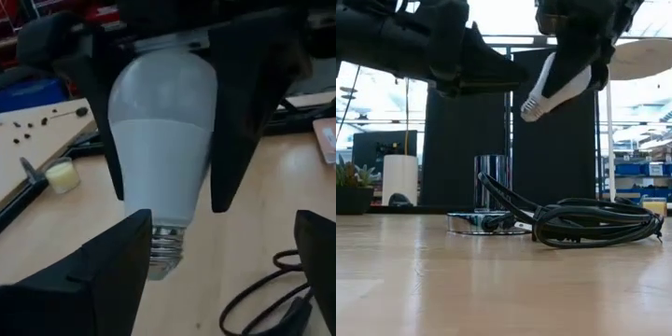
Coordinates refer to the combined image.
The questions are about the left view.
Across and up/down, how far is the lightbulb near <161, 140> from where the TCP is pointing?
A: left 2.5 cm, then up 2.3 cm B: right 2.5 cm, then down 2.3 cm C: right 2.5 cm, then up 2.3 cm D: left 2.5 cm, then down 2.3 cm
Answer: A
What's the forward offset of the lightbulb near <161, 140> from the fingertips along the tool axis?
A: 4.8 cm B: 3.0 cm
Answer: B
